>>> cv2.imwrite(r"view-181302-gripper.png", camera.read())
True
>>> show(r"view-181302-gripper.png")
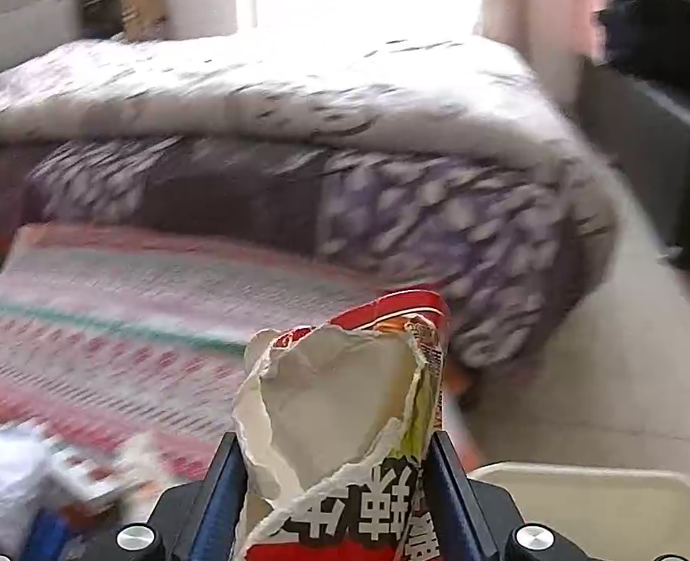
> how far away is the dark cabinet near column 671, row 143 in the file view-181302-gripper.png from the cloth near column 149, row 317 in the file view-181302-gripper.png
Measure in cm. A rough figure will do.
123
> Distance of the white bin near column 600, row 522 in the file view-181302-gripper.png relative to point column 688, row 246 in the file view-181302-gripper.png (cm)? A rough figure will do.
99
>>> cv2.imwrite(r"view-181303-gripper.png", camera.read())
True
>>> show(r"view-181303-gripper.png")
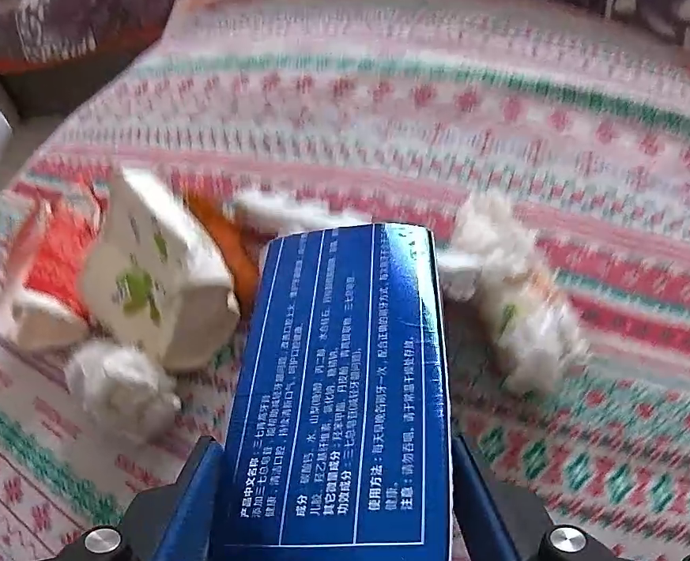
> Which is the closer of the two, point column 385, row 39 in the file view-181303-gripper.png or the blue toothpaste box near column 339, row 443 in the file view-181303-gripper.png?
blue toothpaste box near column 339, row 443 in the file view-181303-gripper.png
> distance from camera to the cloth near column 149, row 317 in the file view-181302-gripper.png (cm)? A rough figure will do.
47
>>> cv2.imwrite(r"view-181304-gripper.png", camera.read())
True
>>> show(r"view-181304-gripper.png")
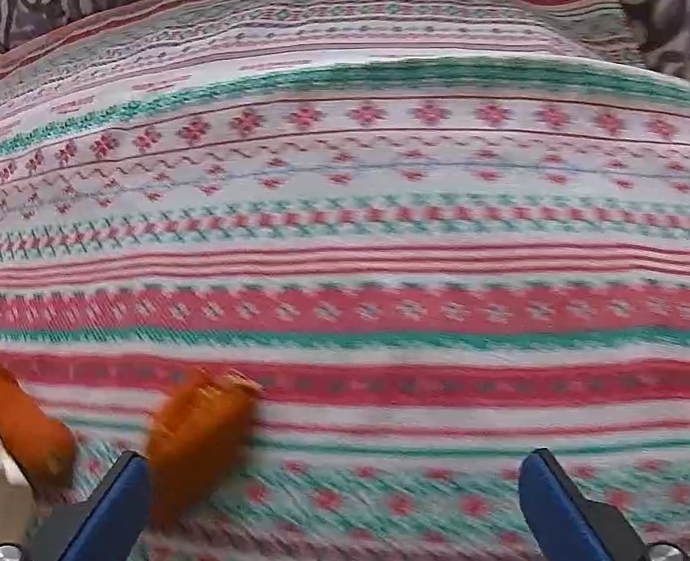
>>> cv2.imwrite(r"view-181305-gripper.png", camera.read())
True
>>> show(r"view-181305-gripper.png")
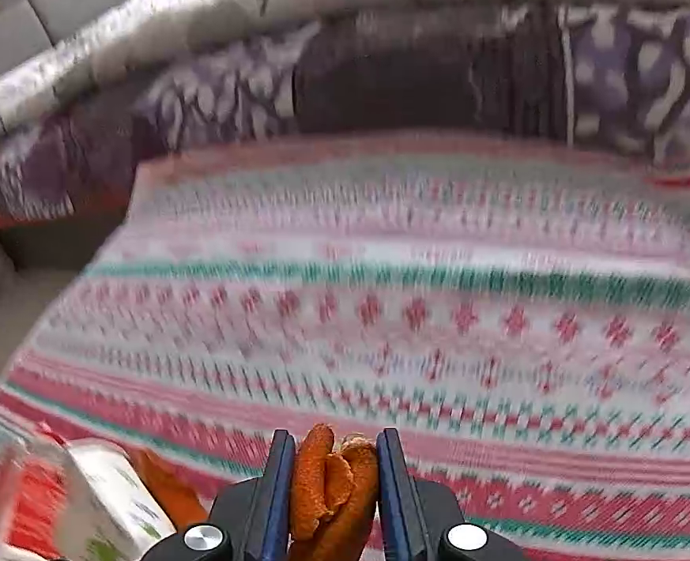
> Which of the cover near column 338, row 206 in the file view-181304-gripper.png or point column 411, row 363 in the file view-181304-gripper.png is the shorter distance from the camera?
point column 411, row 363 in the file view-181304-gripper.png
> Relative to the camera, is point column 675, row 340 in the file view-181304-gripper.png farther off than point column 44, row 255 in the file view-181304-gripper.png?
Nope
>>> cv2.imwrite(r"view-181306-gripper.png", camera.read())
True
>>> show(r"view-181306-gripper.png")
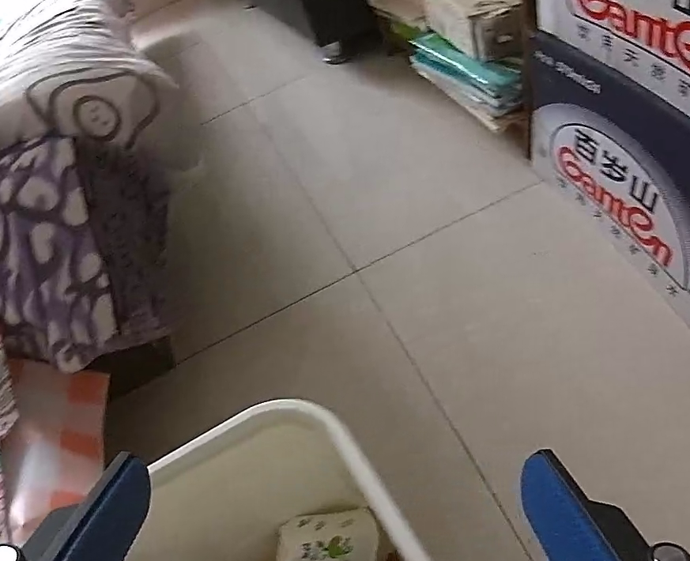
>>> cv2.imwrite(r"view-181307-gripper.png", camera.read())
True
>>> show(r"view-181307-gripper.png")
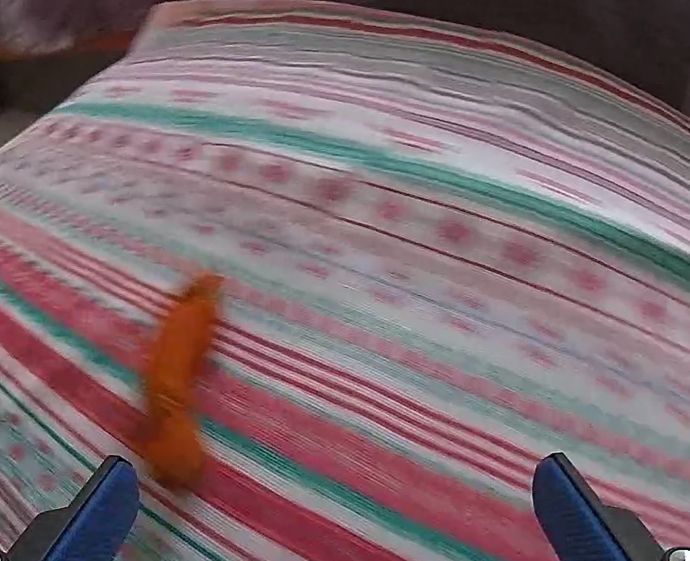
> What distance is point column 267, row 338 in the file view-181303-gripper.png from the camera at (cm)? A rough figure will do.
13
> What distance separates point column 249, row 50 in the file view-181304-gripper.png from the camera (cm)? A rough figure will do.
26
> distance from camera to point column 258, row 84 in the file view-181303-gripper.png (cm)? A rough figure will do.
34
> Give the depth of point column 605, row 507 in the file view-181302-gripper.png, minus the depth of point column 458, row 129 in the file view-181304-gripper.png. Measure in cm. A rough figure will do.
11
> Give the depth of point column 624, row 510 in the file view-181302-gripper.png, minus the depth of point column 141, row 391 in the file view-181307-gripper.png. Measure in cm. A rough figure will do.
15
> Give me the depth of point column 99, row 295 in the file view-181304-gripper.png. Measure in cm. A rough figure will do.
19
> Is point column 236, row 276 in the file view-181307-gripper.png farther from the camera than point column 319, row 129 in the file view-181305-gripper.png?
Nope
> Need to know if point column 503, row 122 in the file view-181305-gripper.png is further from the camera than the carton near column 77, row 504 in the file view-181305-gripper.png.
Yep
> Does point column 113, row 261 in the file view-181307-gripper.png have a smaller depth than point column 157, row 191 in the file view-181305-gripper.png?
Yep
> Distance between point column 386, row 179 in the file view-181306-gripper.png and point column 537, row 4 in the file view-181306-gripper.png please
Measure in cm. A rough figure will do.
36
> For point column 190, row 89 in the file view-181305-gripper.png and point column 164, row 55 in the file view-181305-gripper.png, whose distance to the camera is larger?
point column 164, row 55 in the file view-181305-gripper.png
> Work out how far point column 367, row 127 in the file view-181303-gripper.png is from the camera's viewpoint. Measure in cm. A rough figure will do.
29
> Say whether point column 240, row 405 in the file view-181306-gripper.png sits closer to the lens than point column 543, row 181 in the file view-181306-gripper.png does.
Yep
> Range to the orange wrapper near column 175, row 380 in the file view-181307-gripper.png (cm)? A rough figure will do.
15
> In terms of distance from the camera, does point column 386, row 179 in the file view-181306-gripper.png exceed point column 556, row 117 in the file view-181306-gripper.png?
Yep
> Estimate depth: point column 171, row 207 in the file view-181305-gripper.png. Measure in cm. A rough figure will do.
49
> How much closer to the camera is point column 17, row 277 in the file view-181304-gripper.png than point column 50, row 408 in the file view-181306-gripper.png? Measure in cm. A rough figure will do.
18
